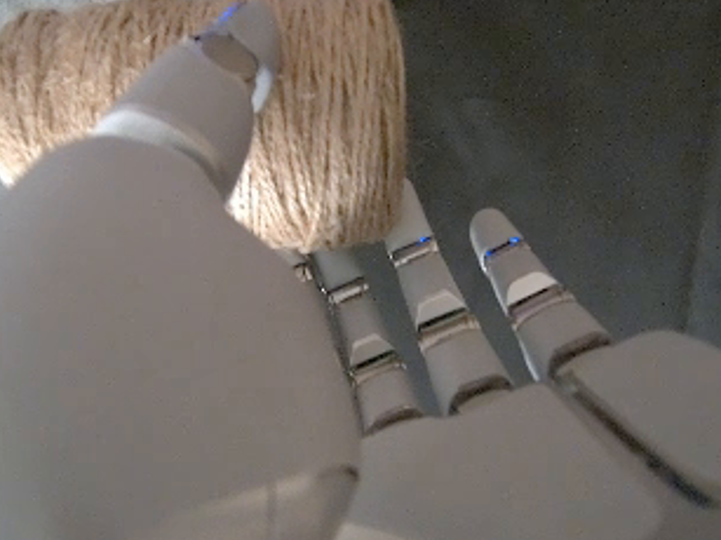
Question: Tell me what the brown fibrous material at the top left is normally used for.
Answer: It looks like twine, which is normally used for tying, bundling or crafts.

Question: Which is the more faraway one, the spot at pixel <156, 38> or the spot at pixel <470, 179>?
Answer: the spot at pixel <470, 179>

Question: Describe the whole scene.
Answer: A grey robotic hand with jointed fingers and small blue lights near some fingertips fills much of the view. Its thumb reaches over a roll of tan, rope-like twine at the upper left. The background is a plain, dark grey surface.

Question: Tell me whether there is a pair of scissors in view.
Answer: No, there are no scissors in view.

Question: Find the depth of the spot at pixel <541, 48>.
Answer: 15.9 inches

